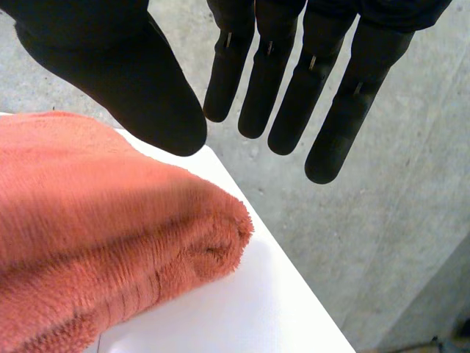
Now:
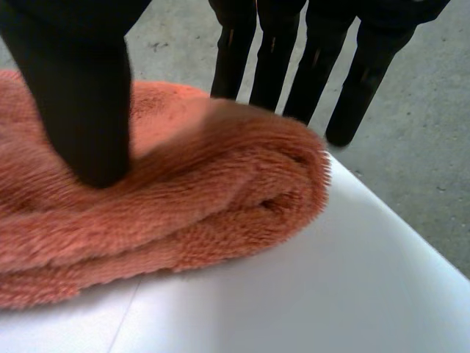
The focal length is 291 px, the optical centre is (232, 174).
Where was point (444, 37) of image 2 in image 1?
[331, 86]
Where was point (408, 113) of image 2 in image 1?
[302, 143]
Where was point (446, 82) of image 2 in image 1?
hidden
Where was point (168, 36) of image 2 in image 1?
hidden
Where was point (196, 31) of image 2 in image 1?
hidden
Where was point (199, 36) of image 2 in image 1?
hidden
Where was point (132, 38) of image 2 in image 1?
hidden
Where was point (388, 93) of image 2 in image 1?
hidden
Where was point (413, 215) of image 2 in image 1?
[301, 227]
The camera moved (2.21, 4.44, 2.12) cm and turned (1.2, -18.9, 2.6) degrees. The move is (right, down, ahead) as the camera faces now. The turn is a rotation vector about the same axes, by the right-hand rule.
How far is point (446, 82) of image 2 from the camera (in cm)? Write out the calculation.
Same point in image 1: hidden, so can't triangulate
Estimated depth ≈ 48.5 cm
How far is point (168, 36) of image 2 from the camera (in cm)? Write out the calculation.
Same point in image 1: hidden, so can't triangulate
Estimated depth ≈ 46.9 cm
